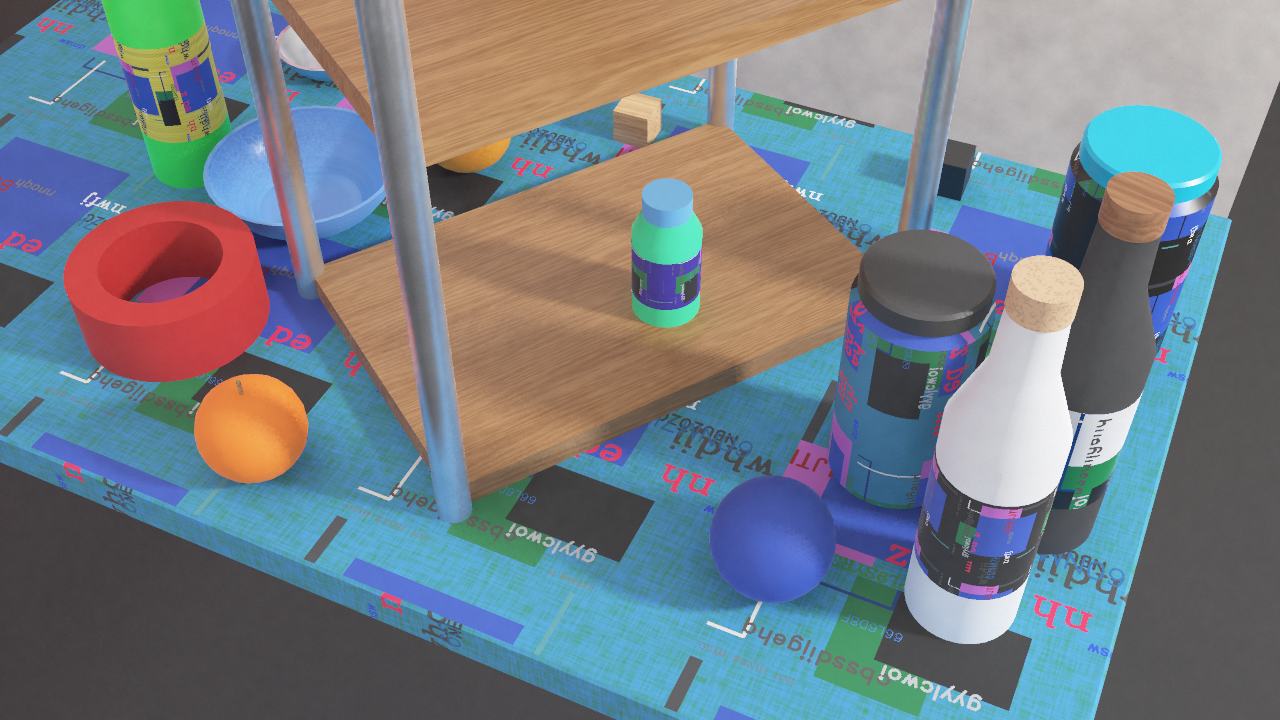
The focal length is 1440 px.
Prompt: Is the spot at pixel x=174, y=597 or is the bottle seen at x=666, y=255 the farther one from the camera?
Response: The spot at pixel x=174, y=597, I'd say.

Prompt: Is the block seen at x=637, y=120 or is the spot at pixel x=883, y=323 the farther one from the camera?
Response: The block seen at x=637, y=120, I'd say.

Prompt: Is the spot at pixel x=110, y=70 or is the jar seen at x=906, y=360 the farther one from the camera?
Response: The spot at pixel x=110, y=70, I'd say.

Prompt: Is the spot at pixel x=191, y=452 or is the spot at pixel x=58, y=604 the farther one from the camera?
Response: The spot at pixel x=58, y=604, I'd say.

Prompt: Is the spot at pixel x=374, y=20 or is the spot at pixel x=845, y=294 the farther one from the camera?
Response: The spot at pixel x=845, y=294, I'd say.

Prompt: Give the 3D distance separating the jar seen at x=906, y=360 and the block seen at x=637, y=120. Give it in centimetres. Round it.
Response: Roughly 38 centimeters.

